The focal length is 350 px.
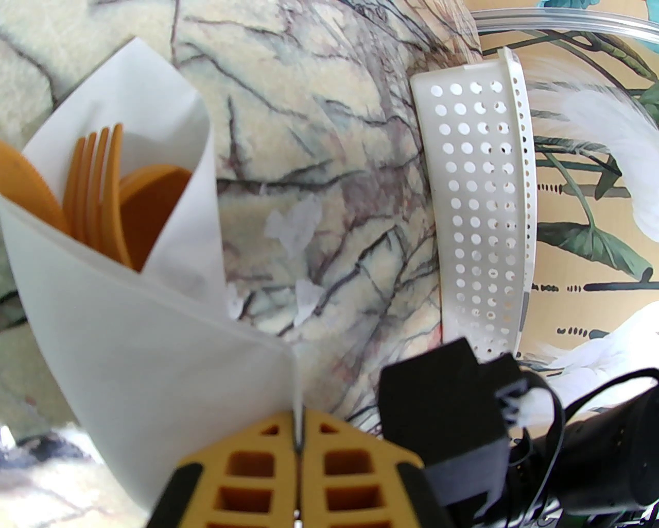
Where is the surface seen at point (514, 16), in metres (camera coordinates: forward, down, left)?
(0.429, -0.464, -0.422)

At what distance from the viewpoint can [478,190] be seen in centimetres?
22.8

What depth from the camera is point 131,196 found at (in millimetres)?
85

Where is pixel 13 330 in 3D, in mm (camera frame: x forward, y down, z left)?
(67, 21, 80)

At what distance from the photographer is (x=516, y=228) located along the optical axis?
21.7 cm

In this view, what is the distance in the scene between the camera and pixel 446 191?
0.250m

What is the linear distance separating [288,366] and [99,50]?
10.7 centimetres

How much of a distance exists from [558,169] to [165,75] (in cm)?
65.7

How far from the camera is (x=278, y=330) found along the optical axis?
0.147m

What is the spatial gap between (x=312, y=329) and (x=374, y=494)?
0.110 m

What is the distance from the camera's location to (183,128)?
99 millimetres

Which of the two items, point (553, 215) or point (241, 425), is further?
point (553, 215)

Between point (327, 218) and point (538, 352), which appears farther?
point (538, 352)

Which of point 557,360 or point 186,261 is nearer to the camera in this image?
point 186,261

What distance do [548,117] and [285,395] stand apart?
0.677 metres

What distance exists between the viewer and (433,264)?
0.281 m

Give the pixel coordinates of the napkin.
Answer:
(154, 330)

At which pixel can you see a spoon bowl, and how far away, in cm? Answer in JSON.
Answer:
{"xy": [154, 207], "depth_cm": 9.4}

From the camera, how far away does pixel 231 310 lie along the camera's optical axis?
0.127m
